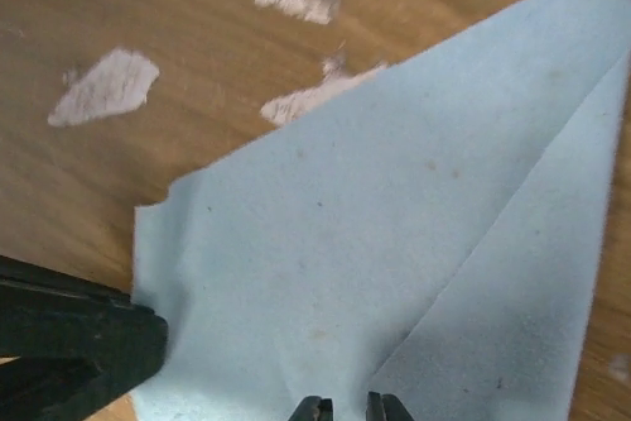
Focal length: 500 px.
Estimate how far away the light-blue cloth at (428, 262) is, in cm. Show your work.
Real size ≈ 9.9 cm
Edge pixels: (136, 246), (595, 272)
Size in pixels = √((595 − 136)² + (272 − 246)²) = 460 px
Depth = focal length × real size / size in pixels = 500 × 9.9 / 460 = 10.8 cm
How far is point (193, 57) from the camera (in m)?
0.115
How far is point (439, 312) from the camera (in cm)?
10.1
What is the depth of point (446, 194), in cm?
9.9
